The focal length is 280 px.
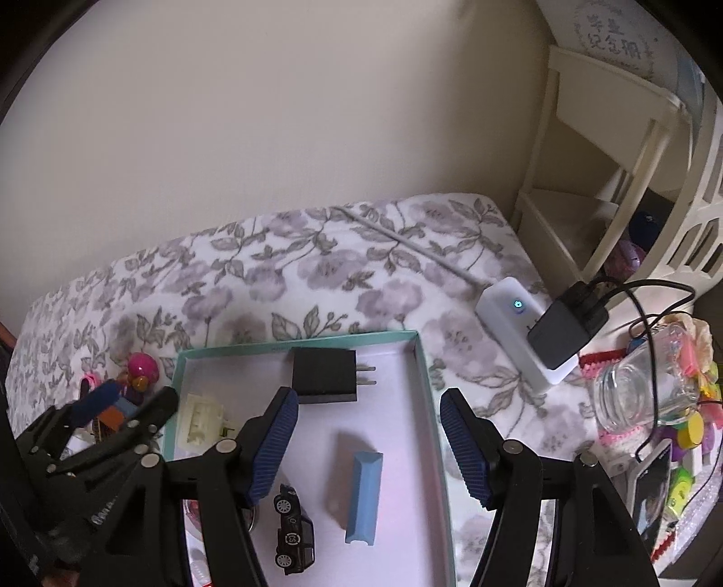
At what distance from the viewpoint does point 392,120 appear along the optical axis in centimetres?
31.3

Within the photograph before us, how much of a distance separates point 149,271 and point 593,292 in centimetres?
55.5

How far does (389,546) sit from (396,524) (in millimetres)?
21

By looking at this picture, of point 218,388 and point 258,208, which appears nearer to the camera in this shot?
point 218,388

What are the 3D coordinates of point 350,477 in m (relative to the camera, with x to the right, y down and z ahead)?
(-0.012, 0.125, 0.193)

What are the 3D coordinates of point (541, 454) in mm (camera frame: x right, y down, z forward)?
(155, 120, 190)

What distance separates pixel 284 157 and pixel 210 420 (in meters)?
0.344

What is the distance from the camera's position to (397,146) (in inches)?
13.58

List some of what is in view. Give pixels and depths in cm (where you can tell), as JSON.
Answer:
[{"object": "pale blue rectangular block", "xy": [364, 497], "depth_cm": 15.0}, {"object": "white power strip", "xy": [520, 330], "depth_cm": 22.7}, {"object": "clear glass jar", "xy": [633, 398]}, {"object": "small glossy black toy car", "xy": [293, 531], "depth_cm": 14.6}, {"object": "charger", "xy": [323, 375], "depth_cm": 21.4}]

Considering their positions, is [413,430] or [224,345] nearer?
[413,430]

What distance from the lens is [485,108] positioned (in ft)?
0.970

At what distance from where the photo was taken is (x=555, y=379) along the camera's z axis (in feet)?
0.657

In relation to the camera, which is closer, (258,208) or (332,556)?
(332,556)

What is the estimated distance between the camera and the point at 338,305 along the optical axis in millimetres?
285

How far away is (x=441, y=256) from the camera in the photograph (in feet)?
1.007

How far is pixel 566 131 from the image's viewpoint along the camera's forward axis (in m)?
0.286

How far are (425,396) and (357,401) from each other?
0.188 ft

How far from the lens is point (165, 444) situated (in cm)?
18.0
